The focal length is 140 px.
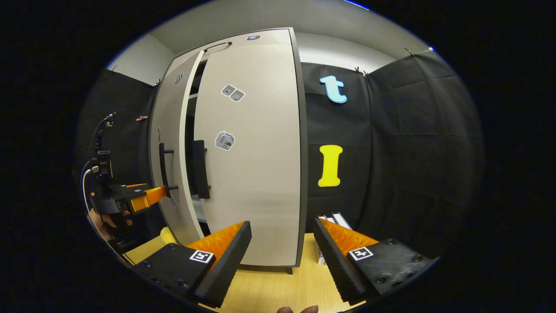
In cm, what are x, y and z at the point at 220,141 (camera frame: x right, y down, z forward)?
(-13.0, -4.6, 28.9)

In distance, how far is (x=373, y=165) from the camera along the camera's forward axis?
0.859m

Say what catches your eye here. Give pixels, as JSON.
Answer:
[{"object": "black cloth walls", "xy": [404, 143]}]

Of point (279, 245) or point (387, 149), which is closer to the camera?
point (279, 245)

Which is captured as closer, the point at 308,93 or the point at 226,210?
the point at 226,210

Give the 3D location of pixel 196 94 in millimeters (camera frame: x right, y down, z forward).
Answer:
(-273, -245, 352)

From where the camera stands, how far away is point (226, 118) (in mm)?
284

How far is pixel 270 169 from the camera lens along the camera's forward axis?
0.300 meters

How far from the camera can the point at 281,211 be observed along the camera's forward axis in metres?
0.312

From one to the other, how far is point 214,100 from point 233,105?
0.181 feet

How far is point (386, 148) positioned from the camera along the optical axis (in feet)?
2.409

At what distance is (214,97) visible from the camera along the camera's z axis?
0.912 ft

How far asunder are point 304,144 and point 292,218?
0.660ft

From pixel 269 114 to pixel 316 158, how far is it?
2.167 ft

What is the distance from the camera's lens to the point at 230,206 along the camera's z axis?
0.308 metres

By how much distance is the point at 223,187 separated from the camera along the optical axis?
301 mm

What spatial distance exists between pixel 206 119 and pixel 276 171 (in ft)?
0.702
